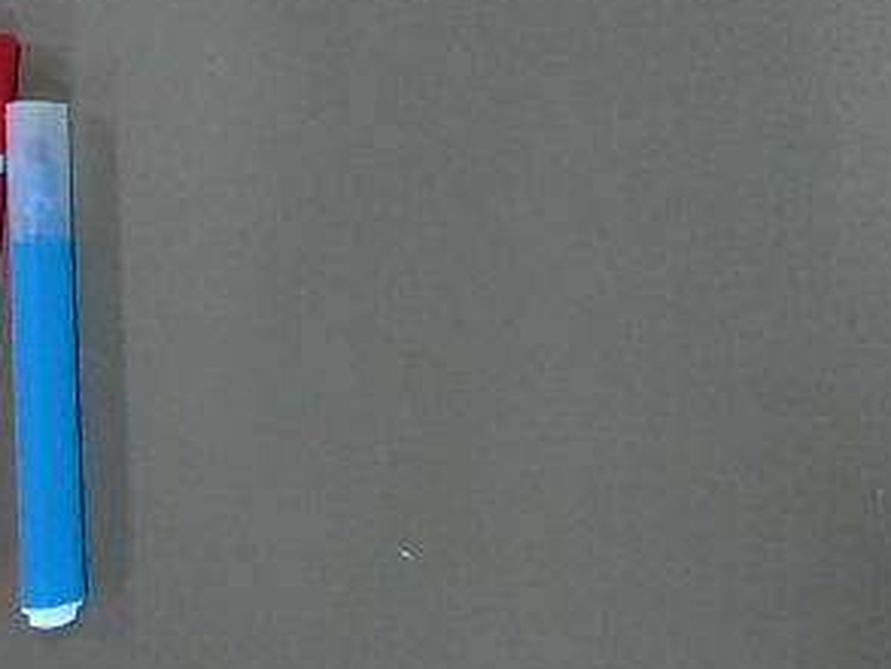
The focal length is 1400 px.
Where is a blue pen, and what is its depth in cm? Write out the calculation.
Position in the image: (38, 123)
Edges: (37, 101), (53, 627)
Size in pixels = √((53 − 37)² + (627 − 101)²) = 526 px
Actual size ≈ 13.3 cm
Distance from the camera = focal length × actual size / size in pixels = 1400 × 13.3 / 526 = 35.4 cm
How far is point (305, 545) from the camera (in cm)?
35.3
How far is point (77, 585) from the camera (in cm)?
35.7
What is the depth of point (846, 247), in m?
0.327
